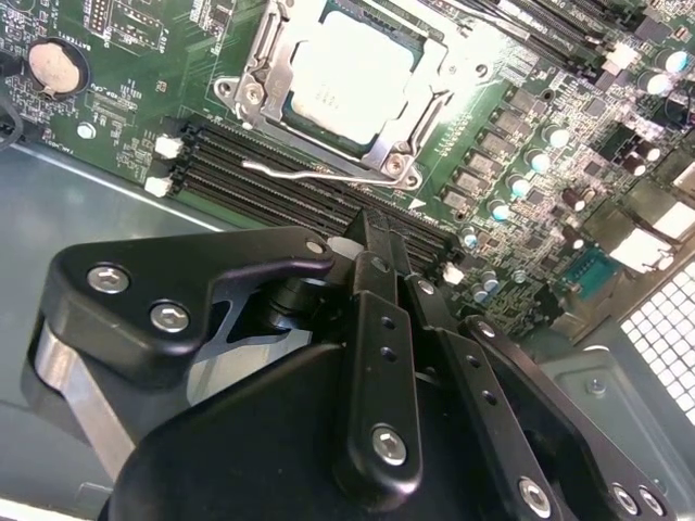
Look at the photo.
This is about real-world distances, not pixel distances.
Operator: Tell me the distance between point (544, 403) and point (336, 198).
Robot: Just about 14.0 cm.
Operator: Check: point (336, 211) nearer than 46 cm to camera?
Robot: Yes.
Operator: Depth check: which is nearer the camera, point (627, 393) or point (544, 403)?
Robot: That would be point (544, 403).
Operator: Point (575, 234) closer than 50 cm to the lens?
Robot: Yes.
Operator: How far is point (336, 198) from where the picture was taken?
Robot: It's roughly 21.2 cm from the lens.
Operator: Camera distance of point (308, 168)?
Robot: Its depth is about 20.5 cm.
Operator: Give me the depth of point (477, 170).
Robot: Looks like 20.1 cm.
